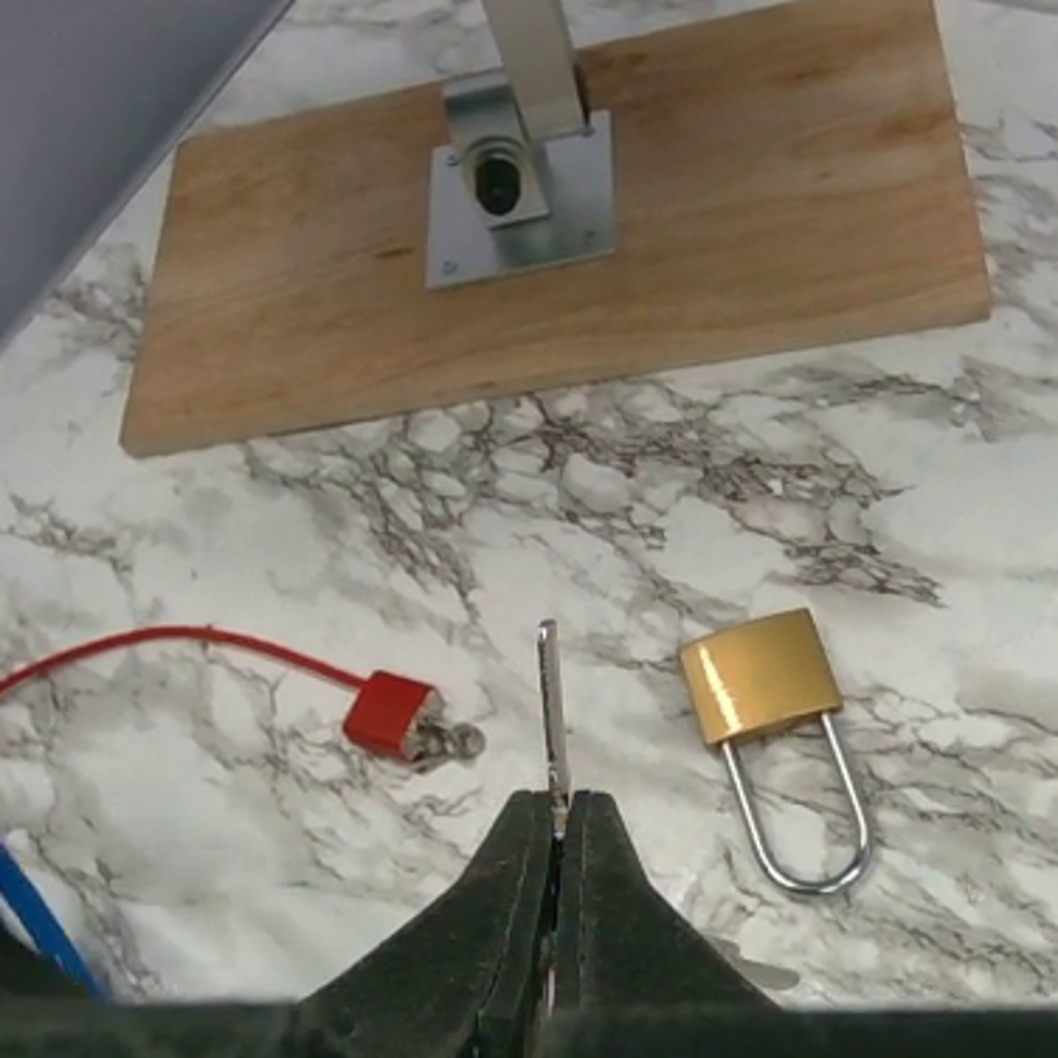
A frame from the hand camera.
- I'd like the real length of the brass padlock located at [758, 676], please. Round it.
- 11 cm
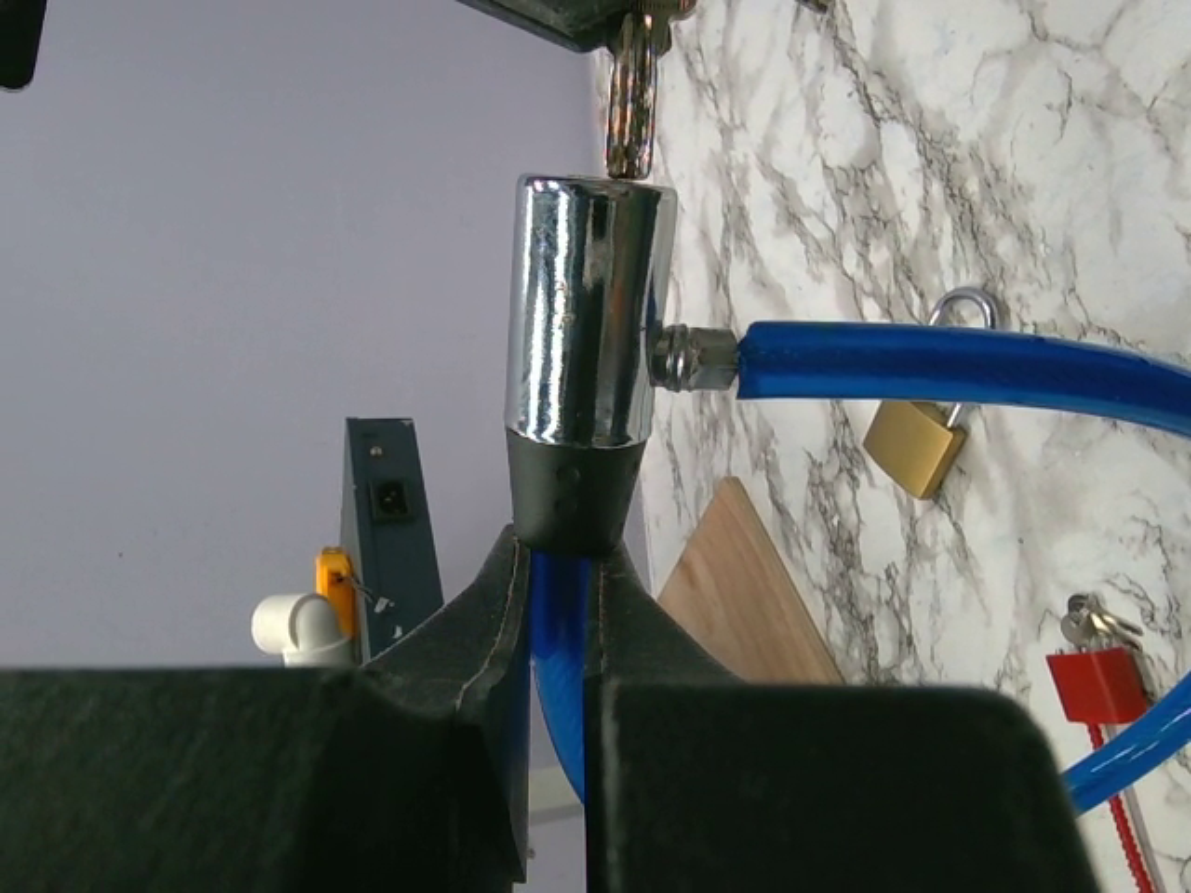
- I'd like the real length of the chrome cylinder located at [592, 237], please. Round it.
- 4 cm
